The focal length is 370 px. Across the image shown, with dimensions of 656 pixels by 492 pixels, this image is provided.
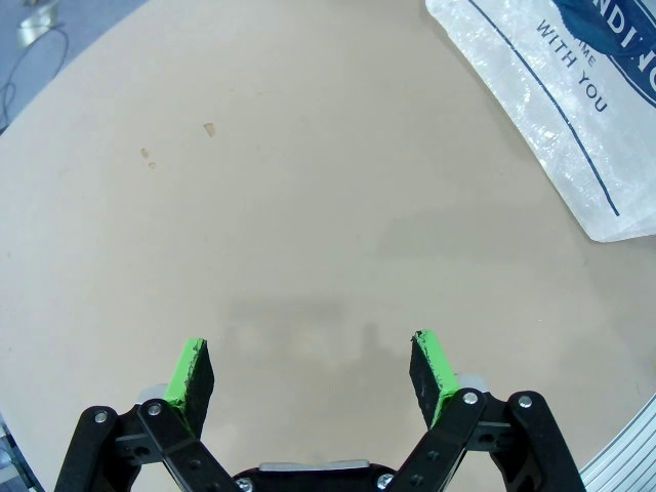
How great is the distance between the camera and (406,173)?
0.254 m

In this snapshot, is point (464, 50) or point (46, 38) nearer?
point (464, 50)

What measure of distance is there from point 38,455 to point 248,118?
0.391 metres

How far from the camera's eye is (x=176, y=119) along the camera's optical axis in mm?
272

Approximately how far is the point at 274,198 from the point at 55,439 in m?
0.312

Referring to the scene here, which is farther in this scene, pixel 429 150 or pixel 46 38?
pixel 46 38

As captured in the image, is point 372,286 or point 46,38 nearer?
point 372,286

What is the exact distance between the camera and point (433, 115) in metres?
0.257

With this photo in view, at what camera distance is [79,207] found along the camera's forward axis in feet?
0.891

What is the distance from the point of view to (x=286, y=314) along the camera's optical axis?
0.823ft

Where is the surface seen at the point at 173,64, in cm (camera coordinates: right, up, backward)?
(-13.5, 16.4, -27.8)

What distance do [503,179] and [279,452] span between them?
0.259 metres

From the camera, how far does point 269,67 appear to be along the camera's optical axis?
270mm

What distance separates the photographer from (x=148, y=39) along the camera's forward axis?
28.4cm

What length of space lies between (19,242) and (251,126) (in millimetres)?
260

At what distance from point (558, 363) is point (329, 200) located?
0.212 metres

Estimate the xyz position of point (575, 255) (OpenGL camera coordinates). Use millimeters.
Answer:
(189, -4, -240)

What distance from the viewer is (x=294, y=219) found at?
10.11 inches

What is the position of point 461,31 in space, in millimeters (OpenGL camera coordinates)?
(111, 182, -256)

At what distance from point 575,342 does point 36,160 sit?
0.510 meters

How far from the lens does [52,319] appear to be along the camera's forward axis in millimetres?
264
